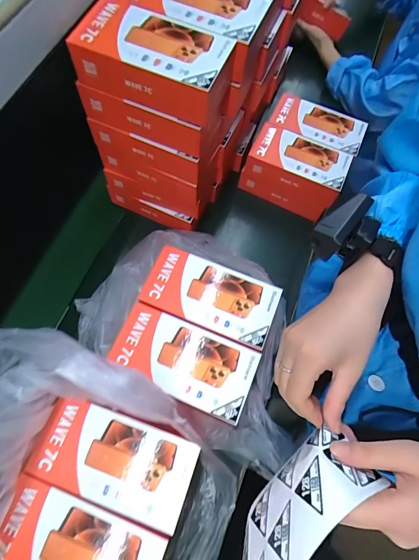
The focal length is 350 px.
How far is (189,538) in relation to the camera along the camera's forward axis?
1.638 ft

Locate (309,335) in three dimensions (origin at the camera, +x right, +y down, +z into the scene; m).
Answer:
(0.080, 0.044, 0.277)

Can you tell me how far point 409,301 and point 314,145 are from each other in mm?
455

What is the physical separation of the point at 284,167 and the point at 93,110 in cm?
34.3

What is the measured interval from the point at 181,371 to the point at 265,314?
13.4 cm

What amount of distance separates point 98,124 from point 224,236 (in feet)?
0.959

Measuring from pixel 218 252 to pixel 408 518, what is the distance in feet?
1.548

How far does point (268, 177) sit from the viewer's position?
675mm

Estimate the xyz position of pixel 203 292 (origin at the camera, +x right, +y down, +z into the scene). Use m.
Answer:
(-0.008, 0.017, 0.479)

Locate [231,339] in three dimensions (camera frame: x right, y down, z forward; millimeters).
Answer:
(28, 78, 455)

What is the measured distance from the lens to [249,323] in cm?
46.4

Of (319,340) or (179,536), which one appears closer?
(319,340)

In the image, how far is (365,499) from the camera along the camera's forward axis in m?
0.241

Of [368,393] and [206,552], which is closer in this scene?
[368,393]

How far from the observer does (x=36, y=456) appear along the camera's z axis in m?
0.393

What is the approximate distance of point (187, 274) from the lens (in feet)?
1.604

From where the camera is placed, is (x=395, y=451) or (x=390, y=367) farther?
(x=390, y=367)

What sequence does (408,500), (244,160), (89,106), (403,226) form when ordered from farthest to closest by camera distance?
(244,160), (89,106), (403,226), (408,500)

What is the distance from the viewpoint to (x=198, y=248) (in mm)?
644

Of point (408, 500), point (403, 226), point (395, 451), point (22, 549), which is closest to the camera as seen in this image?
point (408, 500)

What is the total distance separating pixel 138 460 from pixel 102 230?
0.469 m

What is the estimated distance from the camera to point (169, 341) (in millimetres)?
450

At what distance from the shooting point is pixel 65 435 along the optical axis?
1.321 feet
